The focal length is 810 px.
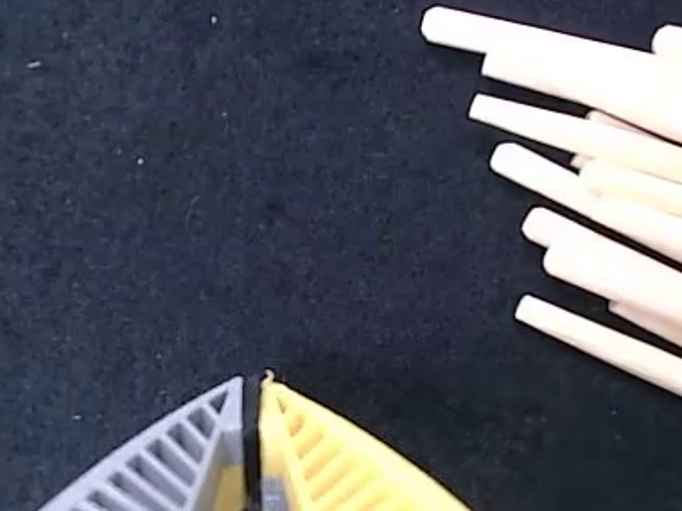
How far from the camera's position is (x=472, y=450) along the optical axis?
0.436ft

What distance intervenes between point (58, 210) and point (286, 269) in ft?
0.127

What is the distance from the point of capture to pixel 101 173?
13.3cm

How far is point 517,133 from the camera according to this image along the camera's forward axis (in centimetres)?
13.8

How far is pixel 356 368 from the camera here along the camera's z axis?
133mm

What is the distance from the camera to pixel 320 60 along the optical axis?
0.454 ft

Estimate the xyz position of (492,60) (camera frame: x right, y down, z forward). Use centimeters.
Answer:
(2.5, -3.2, 13.8)

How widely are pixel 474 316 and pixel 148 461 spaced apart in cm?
5.9

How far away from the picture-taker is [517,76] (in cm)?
13.8

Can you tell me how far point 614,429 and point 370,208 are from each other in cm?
5.4

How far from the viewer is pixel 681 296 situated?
130 mm

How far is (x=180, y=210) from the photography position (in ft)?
0.439

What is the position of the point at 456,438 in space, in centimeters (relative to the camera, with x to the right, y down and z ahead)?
(1.9, 3.0, 13.3)

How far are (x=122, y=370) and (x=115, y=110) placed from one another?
0.141 ft

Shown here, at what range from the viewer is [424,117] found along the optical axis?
139mm

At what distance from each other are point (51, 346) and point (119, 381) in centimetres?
1.2

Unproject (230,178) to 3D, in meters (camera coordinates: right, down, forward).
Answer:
(-0.018, -0.013, 0.135)
